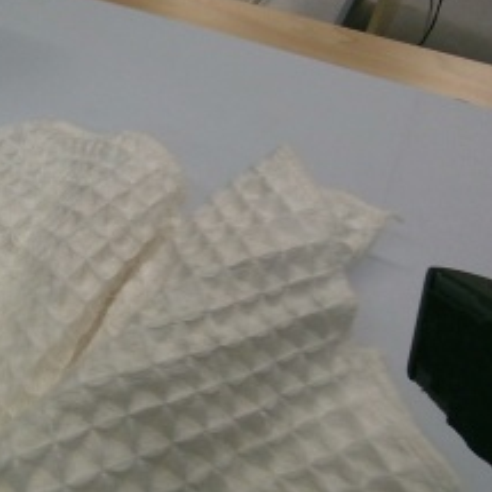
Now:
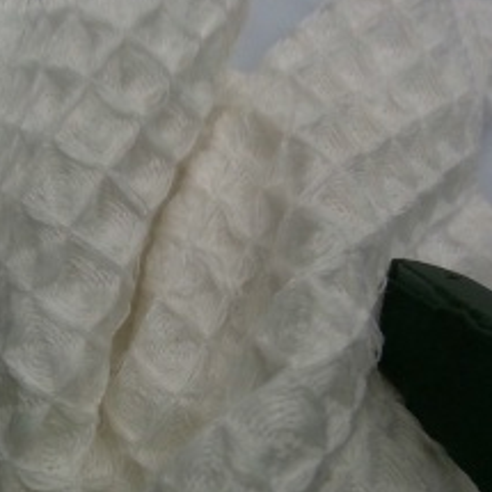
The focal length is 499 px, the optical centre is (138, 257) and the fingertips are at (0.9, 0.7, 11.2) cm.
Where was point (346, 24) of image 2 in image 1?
[240, 195]
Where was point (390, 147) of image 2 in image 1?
[249, 264]
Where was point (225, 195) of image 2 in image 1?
[152, 283]
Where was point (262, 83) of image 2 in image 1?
[190, 226]
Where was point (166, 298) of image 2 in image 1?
[107, 326]
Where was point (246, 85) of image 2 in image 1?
[179, 228]
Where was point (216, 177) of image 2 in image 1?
[152, 273]
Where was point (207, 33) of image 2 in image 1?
[152, 203]
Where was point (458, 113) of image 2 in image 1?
[311, 251]
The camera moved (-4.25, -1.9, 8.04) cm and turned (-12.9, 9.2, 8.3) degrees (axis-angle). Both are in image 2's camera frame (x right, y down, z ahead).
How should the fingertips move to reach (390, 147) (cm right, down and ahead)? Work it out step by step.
Same point in image 1: (249, 264)
Lens distortion: small
Without the rotation = (249, 264) rotated by (12.9, -9.2, -8.3) degrees = (160, 141)
Parallax in x = 160 - 390 = -230 px
Pixels from centre = 160 - 138 = 22 px
Depth = (focal length × move right - pixels from centre × move ahead) / parallax = (499 × (-4.25) - 22 × 8.04) / (-230) = (-2120.75 - 176.88) / (-230) = -2297.63 / (-230) = 10.0 cm
Right of the camera = (x - centre x) × depth / focal length = (390 - 138) × 10.0 / 499 = 5.1 cm
Down from the camera = (y - centre y) × depth / focal length = (147 - 257) × 10.0 / 499 = -2.2 cm
Offset = (right, down, depth) - fingertips = (5.1, -2.2, 10.0) - (0.9, 0.7, 11.2) = (4.2, -2.9, -1.2) cm
Would closing now pinch that exact spot? no
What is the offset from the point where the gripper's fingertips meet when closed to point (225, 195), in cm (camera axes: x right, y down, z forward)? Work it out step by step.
Same point in image 1: (152, 283)
Lens distortion: small
Without the rotation = (152, 283) rotated by (12.9, -9.2, -8.3) degrees = (66, 173)
Parallax in x = 66 - 225 = -159 px
Pixels from centre = 66 - 138 = -72 px
Depth = (focal length × move right - pixels from centre × move ahead) / parallax = (499 × (-4.25) - (-72) × 8.04) / (-159) = (-2120.75 - (-578.88)) / (-159) = -1541.87 / (-159) = 9.7 cm
Right of the camera = (x - centre x) × depth / focal length = (225 - 138) × 9.7 / 499 = 1.7 cm
Down from the camera = (y - centre y) × depth / focal length = (195 - 257) × 9.7 / 499 = -1.2 cm
Offset = (right, down, depth) - fingertips = (1.7, -1.2, 9.7) - (0.9, 0.7, 11.2) = (0.8, -1.9, -1.5) cm
Would closing now pinch that exact spot? no
